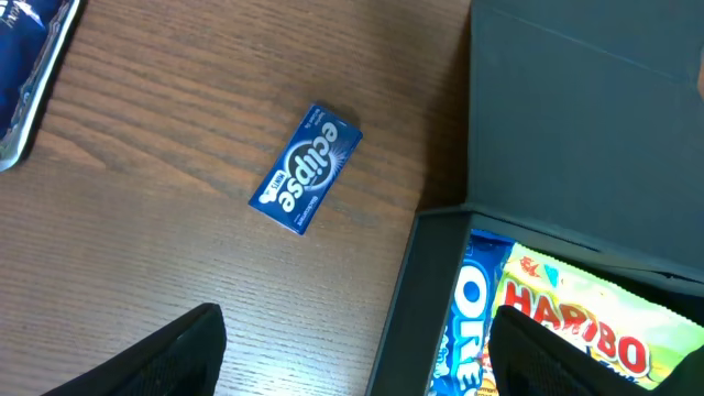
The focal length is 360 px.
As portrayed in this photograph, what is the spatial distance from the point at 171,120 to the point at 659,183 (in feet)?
1.026

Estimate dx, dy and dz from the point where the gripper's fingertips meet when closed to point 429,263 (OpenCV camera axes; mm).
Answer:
(44, 4, 112)

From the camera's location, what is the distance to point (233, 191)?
0.780 feet

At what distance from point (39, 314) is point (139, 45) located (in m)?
0.181

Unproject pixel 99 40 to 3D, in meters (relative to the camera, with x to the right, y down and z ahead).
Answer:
(-0.168, -0.104, 0.232)

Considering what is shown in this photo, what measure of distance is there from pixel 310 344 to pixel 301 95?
17.0cm

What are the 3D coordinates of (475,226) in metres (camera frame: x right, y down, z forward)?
(0.070, 0.016, 0.206)

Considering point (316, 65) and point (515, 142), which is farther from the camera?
point (316, 65)

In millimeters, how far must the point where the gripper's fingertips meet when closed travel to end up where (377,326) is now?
161

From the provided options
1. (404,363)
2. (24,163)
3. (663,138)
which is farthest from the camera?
(663,138)

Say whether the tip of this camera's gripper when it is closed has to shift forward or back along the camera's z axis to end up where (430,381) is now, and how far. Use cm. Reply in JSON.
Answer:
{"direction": "forward", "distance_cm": 7.3}

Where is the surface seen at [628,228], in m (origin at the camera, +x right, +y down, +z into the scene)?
(0.150, 0.016, 0.194)

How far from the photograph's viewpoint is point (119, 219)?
0.745ft

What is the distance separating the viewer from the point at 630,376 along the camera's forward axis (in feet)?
0.770

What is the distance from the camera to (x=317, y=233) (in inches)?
9.57

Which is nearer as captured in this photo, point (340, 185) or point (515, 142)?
point (515, 142)

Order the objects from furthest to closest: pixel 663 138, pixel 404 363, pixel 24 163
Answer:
pixel 663 138 → pixel 24 163 → pixel 404 363

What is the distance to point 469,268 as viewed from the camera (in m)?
0.214

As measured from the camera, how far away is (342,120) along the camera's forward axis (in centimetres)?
22.7

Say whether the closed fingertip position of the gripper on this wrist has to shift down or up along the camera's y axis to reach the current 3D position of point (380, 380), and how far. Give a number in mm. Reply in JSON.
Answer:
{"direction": "down", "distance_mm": 83}

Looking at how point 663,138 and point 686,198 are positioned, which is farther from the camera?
point 663,138

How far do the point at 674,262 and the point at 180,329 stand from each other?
23.9 centimetres

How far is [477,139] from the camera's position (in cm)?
19.6

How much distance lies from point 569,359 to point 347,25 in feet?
0.815

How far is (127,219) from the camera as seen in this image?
0.228 m

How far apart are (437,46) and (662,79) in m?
0.186

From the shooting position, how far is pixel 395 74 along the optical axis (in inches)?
10.15
